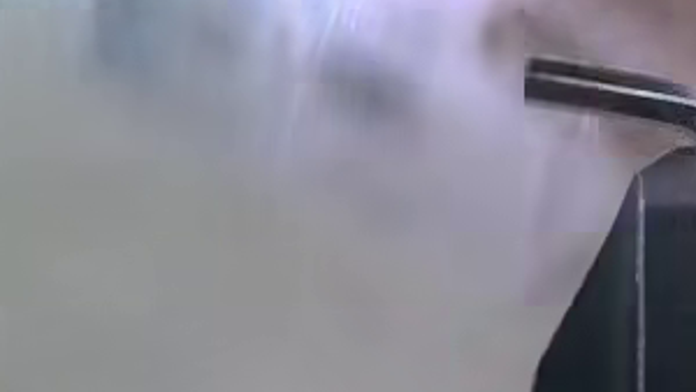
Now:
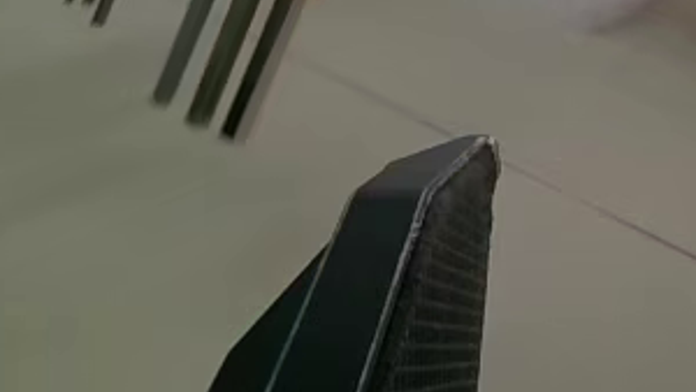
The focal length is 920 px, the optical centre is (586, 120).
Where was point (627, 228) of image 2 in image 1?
out of view
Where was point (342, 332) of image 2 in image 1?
on the gripper
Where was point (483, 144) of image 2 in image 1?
on the gripper
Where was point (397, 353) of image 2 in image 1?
on the gripper
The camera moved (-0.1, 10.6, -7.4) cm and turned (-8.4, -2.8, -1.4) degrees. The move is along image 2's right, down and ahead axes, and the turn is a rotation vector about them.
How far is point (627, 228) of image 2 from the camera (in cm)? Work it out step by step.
Same point in image 1: out of view, so can't triangulate
Depth by eye ≈ 35.3 cm
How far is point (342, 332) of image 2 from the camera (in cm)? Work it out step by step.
Same point in image 1: it moves with the camera, so can't triangulate
Depth by eye ≈ 6.4 cm
